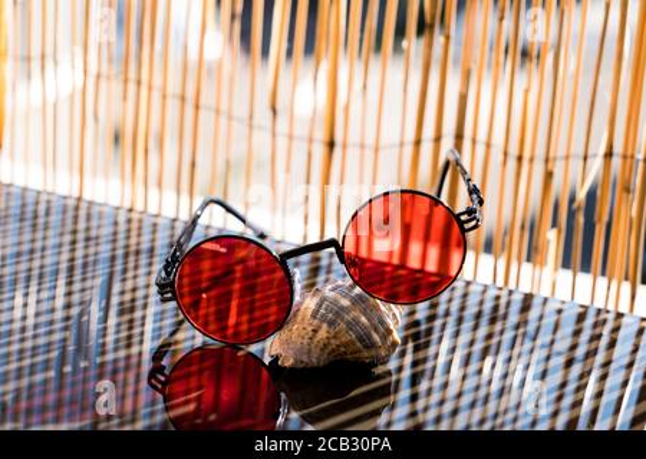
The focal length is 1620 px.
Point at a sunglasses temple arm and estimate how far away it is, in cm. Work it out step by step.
Position in the image: (187, 238)
Edges: (155, 280), (234, 208)
Size in the image = sqrt((234 - 155)^2 + (280 - 208)^2) = 107 px
Physical size: about 4.4 cm
Distance = focal length * physical size / size in the image = 1620 * 4.4 / 107 = 66.6 cm
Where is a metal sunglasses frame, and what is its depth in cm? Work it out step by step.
Position in the image: (293, 253)
Edges: (158, 273), (483, 198)
Size in the image = sqrt((483 - 158)^2 + (273 - 198)^2) = 334 px
Physical size: about 14.0 cm
Distance = focal length * physical size / size in the image = 1620 * 14.0 / 334 = 67.9 cm
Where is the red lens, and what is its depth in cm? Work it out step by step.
Position in the image: (404, 247)
Edges: (343, 250), (464, 245)
Size in the image = sqrt((464 - 343)^2 + (250 - 245)^2) = 121 px
Physical size: about 5.0 cm
Distance = focal length * physical size / size in the image = 1620 * 5.0 / 121 = 66.9 cm
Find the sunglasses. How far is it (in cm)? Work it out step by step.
Position in the image: (368, 253)
Edges: (161, 299), (480, 224)
Size in the image = sqrt((480 - 161)^2 + (299 - 224)^2) = 328 px
Physical size: about 13.4 cm
Distance = focal length * physical size / size in the image = 1620 * 13.4 / 328 = 66.2 cm
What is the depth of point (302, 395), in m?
0.61
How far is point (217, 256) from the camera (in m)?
0.64
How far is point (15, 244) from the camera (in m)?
0.78
